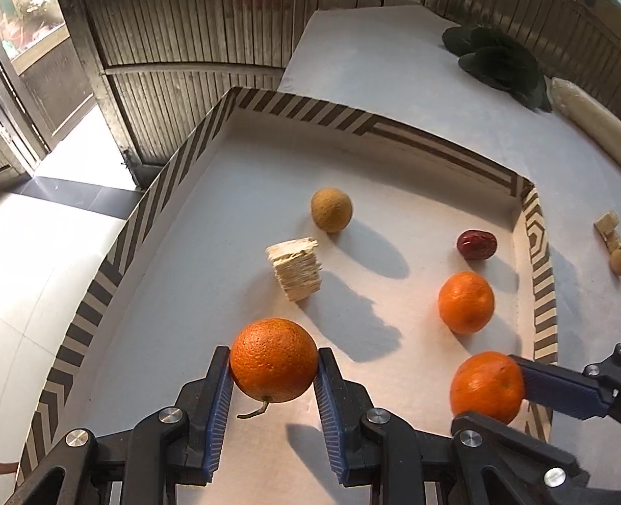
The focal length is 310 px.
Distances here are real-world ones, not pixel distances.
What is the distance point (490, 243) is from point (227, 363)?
160 mm

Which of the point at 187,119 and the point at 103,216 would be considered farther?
the point at 103,216

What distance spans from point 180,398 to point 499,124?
0.365 meters

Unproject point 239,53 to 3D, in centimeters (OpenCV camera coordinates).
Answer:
(-15.0, -47.6, 62.5)

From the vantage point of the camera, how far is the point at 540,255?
157mm

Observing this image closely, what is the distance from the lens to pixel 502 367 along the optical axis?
0.325 feet

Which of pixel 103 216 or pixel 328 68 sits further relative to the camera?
pixel 103 216

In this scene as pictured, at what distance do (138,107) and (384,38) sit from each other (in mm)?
798

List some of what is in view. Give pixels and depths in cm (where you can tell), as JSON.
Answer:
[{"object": "pale layered block", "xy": [294, 268], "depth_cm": 13.7}, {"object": "red date", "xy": [475, 245], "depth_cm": 16.8}, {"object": "white tablecloth", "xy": [404, 68], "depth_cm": 30.5}, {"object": "white radish", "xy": [602, 126]}, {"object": "tan round fruit", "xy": [331, 208], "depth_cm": 16.2}, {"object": "striped-rim tray", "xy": [154, 195], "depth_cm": 14.3}]

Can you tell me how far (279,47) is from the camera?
1.965 ft

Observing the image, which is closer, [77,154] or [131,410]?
[131,410]

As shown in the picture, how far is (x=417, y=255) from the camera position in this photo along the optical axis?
0.583ft

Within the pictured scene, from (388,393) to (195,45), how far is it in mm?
807

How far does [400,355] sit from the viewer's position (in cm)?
14.7

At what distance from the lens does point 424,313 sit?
160 millimetres

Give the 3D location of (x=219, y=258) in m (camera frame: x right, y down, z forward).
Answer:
(-0.048, 0.003, 0.162)

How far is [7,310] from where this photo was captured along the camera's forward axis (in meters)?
0.808

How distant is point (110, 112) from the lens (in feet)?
2.697
